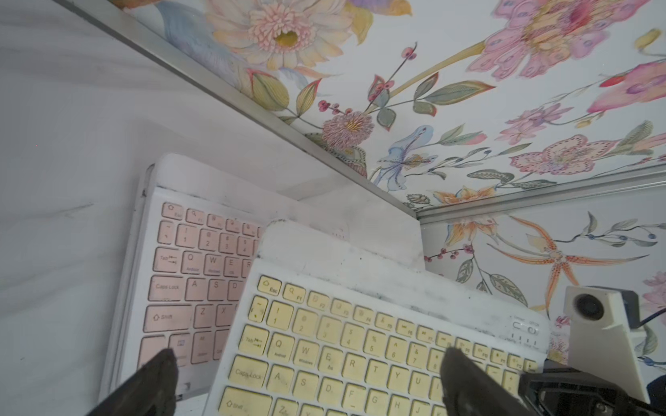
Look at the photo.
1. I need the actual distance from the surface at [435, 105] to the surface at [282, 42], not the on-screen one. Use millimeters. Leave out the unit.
236
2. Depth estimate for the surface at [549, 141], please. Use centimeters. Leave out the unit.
50.1
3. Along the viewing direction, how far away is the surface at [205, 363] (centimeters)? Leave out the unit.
17.4
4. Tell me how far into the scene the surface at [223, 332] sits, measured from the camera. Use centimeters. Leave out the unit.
18.7
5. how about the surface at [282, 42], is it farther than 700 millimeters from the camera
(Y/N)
N
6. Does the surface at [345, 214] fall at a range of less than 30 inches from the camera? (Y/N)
Y
